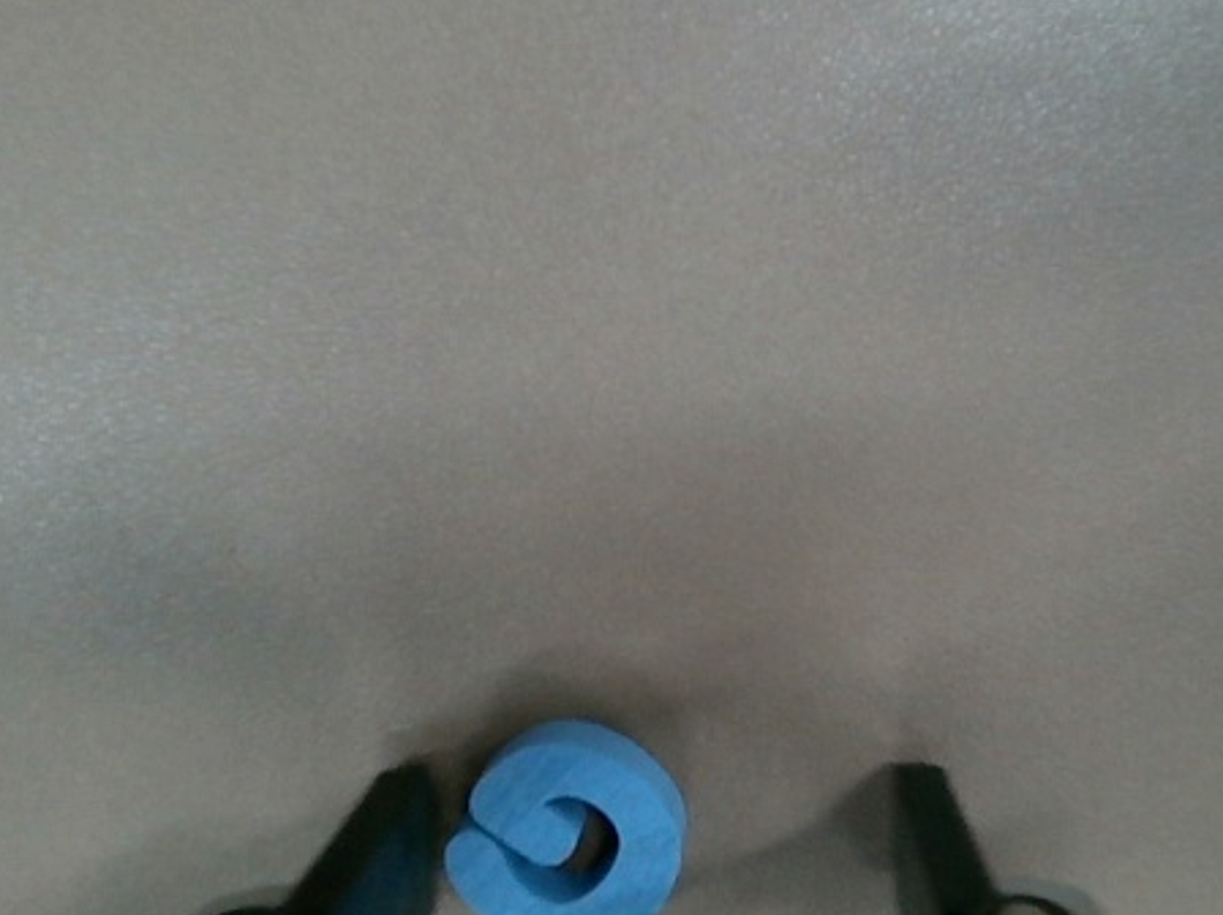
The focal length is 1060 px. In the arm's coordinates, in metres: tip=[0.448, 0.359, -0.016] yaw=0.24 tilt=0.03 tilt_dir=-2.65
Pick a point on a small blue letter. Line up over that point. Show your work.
Small blue letter: at (567, 837)
Where the gripper would land: (661, 807)
Offset right in the picture ≈ -0.012 m
Offset up in the picture ≈ 0.005 m (as if seen from straight overhead; perspective puts the point's pixel below the landing spot)
Picture right, in the arm's axes = (cos(yaw), sin(yaw)) = (cos(0.24), sin(0.24)) = (0.971, 0.238)
Picture up, in the arm's axes = (-sin(yaw), cos(yaw)) = (-0.238, 0.971)
Move = offset right × picture right + offset up × picture up = -0.012 × (0.971, 0.238) + 0.005 × (-0.238, 0.971) = (-0.013, 0.002) m
New position = tip + move = (0.448, 0.359) + (-0.013, 0.002) = (0.435, 0.361) m
Distance to move = √((-0.013)² + 0.002²) = 0.013 m
Lined up before moving (within 0.02 m)? 0.013 < 0.02, so yes
